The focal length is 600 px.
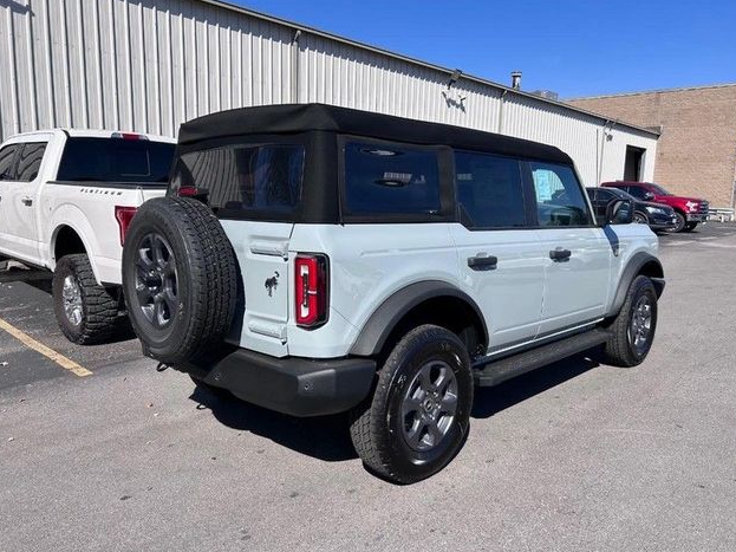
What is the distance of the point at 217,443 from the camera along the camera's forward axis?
373cm

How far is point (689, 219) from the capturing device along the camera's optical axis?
73.7ft

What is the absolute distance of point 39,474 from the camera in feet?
10.9

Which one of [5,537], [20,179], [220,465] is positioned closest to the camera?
[5,537]

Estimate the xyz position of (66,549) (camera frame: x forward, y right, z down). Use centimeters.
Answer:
(267, -134, 121)

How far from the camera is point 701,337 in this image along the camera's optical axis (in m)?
6.72

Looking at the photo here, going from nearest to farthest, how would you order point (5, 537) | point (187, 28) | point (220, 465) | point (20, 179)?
point (5, 537), point (220, 465), point (20, 179), point (187, 28)

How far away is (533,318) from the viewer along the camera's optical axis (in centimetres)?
412

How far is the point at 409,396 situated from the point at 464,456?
70 centimetres

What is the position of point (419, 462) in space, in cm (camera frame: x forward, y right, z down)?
(327, 28, 102)

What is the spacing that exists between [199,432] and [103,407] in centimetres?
90

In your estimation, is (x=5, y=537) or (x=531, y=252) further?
(x=531, y=252)

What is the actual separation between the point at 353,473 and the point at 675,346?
441 cm

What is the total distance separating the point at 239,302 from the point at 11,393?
263cm

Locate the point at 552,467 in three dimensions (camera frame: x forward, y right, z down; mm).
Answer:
(3482, 1075, 1116)

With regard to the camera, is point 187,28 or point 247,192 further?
point 187,28

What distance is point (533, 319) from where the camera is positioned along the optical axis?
413 cm

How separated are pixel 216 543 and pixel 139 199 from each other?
281 centimetres

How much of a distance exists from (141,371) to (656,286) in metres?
4.83

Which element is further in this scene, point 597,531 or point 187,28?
point 187,28

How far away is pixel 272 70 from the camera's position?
1166 centimetres

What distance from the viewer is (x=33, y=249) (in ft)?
20.3

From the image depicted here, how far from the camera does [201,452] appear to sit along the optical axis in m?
3.62
